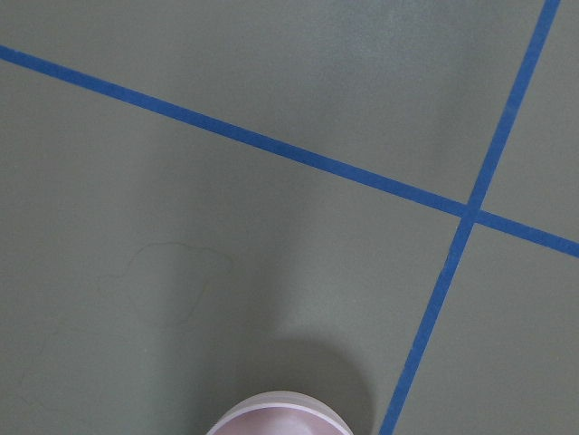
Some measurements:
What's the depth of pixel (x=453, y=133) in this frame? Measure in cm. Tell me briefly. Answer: Roughly 30.4 cm from the viewpoint.
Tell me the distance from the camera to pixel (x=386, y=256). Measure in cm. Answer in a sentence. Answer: Pixel (x=386, y=256) sits about 31.3 cm away.
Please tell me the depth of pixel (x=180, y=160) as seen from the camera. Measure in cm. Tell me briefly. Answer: Around 31.7 cm.
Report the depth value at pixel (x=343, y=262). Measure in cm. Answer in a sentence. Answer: Pixel (x=343, y=262) sits about 31.5 cm away.
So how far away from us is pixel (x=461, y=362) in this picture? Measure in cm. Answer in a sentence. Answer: The depth is 31.5 cm.
